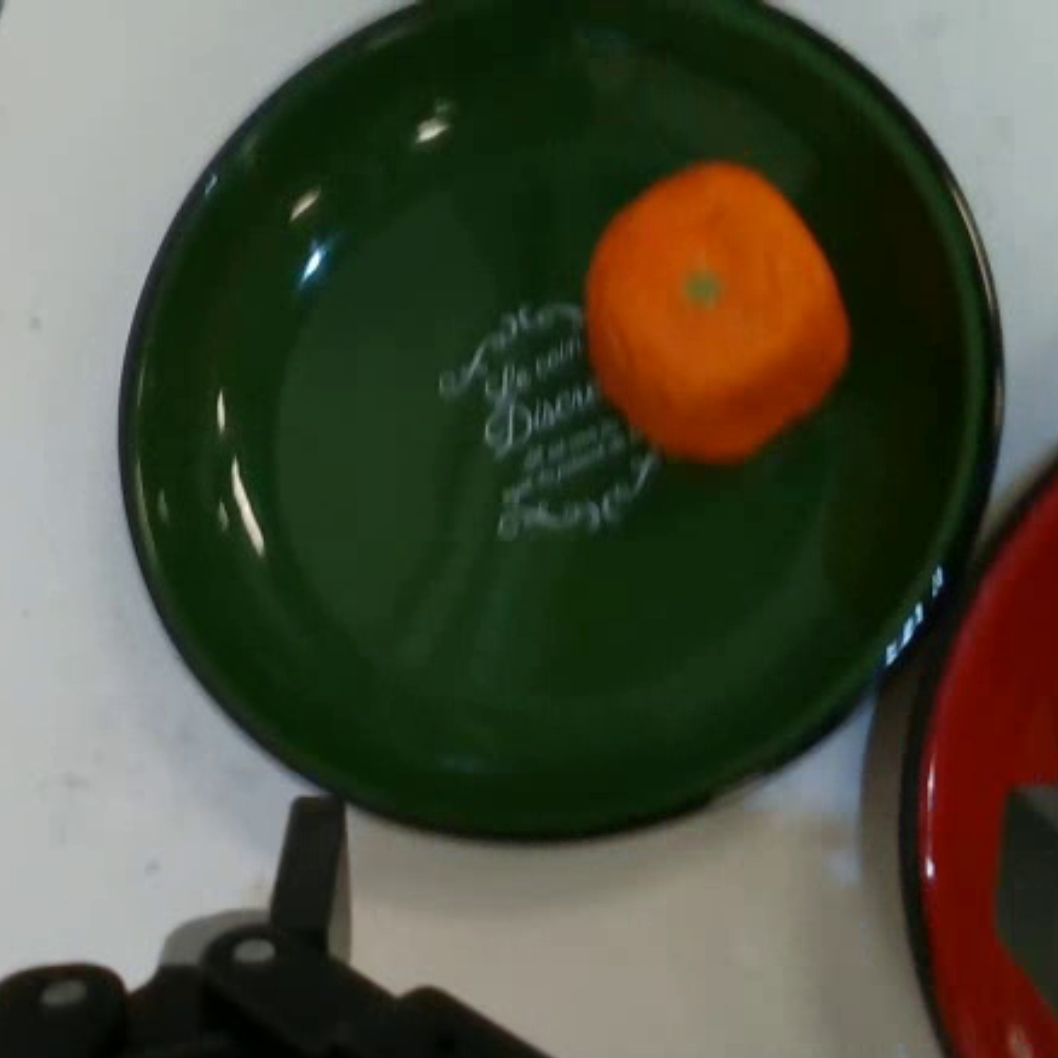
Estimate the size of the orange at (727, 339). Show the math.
True size ~ 6.6 cm
Opposite edges: (630, 206), (789, 424)
Size in pixels = sqrt((789 - 630)**2 + (424 - 206)**2) = 270 px
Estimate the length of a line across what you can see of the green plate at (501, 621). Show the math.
True size ~ 22.3 cm
Opposite edges: (121, 419), (996, 419)
Size in pixels = 996 - 121 = 875 px
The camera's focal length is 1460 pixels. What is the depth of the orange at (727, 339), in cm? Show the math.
Depth = focal length * true size / size in pixels = 1460 * 6.6 / 270 = 35.7 cm
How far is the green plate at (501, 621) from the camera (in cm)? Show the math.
Depth = focal length * true size / size in pixels = 1460 * 22.3 / 875 = 37.2 cm
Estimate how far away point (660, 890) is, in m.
0.368
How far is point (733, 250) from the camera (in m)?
0.341
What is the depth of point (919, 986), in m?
0.348
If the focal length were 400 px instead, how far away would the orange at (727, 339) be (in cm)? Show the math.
Depth = focal length * true size / size in pixels = 400 * 6.6 / 270 = 9.8 cm
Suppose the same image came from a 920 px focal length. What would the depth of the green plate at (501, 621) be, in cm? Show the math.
Depth = focal length * true size / size in pixels = 920 * 22.3 / 875 = 23.4 cm
